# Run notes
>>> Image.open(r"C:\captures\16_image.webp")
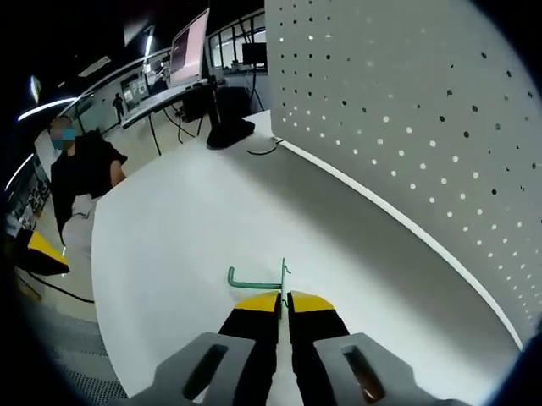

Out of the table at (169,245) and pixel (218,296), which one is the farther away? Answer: table at (169,245)
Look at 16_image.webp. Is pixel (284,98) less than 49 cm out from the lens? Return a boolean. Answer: true
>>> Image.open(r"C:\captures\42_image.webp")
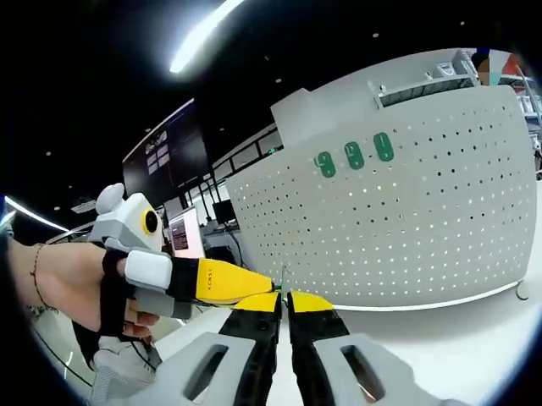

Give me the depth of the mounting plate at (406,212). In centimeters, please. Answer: 23.0
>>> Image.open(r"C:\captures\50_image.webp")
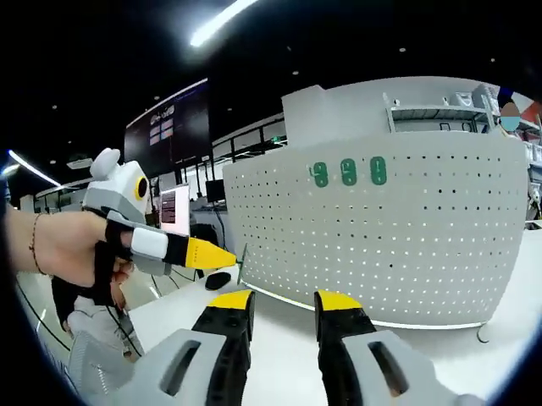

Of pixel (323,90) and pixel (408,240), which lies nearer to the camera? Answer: pixel (408,240)
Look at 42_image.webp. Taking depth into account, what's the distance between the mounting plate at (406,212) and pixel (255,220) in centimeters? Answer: 33.6
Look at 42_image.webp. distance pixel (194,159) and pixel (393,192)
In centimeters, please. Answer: 62.0
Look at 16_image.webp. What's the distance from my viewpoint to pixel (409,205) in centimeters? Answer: 16.1
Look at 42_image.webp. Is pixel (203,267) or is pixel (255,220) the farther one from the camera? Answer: pixel (255,220)
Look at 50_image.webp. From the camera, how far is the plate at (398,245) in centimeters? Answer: 24.7
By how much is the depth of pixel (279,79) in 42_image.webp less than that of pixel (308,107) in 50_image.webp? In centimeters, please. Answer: 40.2
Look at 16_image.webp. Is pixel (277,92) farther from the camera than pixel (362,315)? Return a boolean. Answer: true
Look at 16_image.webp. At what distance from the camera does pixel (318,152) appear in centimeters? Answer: 24.1
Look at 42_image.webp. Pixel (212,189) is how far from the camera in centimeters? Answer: 518.5
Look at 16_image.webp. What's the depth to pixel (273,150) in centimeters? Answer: 28.7
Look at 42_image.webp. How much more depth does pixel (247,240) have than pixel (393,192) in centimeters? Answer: 25.1
